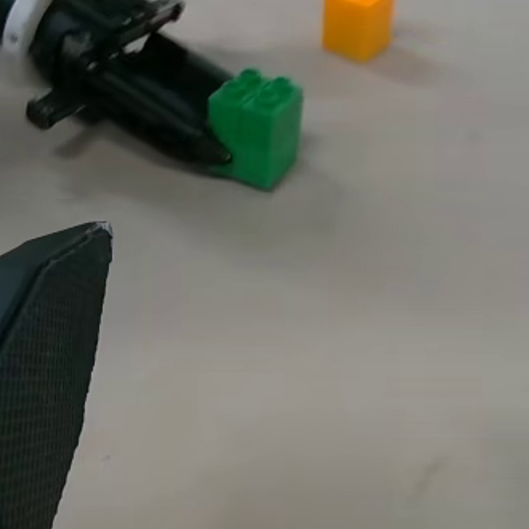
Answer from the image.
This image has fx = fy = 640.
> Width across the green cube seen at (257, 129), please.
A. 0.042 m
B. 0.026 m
A
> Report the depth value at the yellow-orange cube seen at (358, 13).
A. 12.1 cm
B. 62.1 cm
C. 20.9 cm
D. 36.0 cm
D
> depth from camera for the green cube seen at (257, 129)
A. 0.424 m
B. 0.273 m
B
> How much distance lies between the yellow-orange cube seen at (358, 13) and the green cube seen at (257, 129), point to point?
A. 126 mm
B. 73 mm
A
